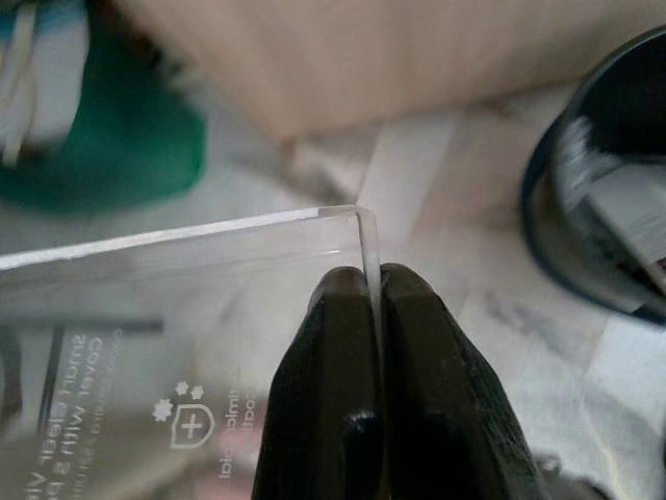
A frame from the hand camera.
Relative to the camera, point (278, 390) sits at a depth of 6.5 centimetres.
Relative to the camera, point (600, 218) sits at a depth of 55.4 centimetres.
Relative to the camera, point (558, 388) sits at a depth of 62.9 centimetres.
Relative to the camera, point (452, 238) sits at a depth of 71.2 centimetres.
